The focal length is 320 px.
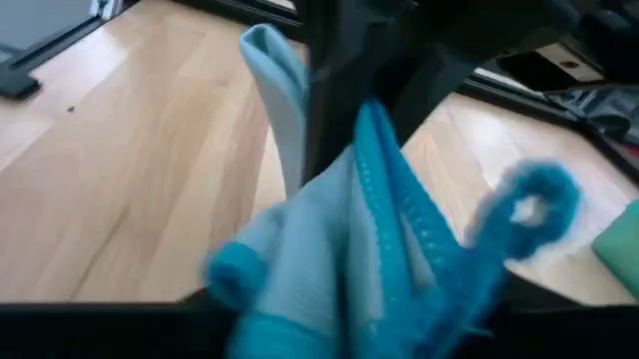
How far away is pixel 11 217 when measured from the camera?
0.163 metres

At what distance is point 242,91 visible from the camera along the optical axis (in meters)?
0.318

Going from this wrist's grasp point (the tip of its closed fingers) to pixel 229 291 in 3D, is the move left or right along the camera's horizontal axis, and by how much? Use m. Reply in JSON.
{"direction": "left", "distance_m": 0.028}

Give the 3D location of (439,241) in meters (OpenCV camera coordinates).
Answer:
(0.022, 0.011, 0.060)

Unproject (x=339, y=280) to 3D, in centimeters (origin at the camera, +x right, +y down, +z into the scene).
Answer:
(0.4, 2.0, 6.4)

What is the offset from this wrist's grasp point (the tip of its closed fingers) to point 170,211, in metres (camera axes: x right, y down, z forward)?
(-0.102, 0.000, 0.085)

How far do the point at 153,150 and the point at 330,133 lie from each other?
6.89 inches

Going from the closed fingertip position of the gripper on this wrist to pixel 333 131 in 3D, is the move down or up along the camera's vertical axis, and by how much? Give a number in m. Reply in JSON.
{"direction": "up", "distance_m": 0.034}

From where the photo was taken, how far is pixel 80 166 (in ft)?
0.647

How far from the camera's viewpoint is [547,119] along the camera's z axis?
0.553 meters

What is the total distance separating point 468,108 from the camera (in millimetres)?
481

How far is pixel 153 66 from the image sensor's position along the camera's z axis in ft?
0.982

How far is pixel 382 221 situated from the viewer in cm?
6.5

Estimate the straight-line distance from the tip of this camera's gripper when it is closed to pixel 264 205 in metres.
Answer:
0.123

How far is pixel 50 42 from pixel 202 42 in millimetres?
138

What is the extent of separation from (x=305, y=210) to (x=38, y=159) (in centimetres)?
20.4

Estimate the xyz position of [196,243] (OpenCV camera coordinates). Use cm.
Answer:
(-7.2, 3.6, 18.5)

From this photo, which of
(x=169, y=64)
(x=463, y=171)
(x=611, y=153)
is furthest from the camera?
(x=611, y=153)

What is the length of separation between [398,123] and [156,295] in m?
0.142

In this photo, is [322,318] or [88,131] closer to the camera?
[322,318]

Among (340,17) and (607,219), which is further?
(607,219)

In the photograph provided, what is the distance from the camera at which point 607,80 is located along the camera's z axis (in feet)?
0.400

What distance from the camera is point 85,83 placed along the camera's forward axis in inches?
9.94

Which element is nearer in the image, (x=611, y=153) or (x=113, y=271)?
(x=113, y=271)

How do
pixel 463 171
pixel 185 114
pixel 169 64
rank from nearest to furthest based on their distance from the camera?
pixel 185 114 < pixel 169 64 < pixel 463 171

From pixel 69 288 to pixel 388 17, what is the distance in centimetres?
17.6

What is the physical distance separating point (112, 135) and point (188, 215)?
8.8 cm
